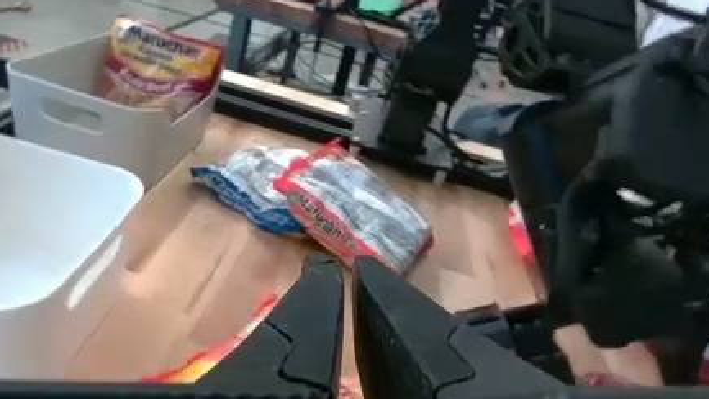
1. Along the camera's viewing axis, how much farther is the spot at (110, 206) than the spot at (596, 98)? Round it.
5 centimetres
2. Compute the depth of the spot at (382, 362) in camera coordinates. Round it.
8 centimetres
3. Tell me the depth offset from the spot at (302, 303) to the spot at (244, 25). Round it.
157 centimetres
4. how far away is the spot at (135, 197) from the camera in this shot
Round it.
31 centimetres
5. How far off is the spot at (500, 288) from whoever took this picture? Round it.
48 centimetres
6. How far apart, point to point, are the spot at (135, 197) and the spot at (382, 362)? Round it.
26 centimetres
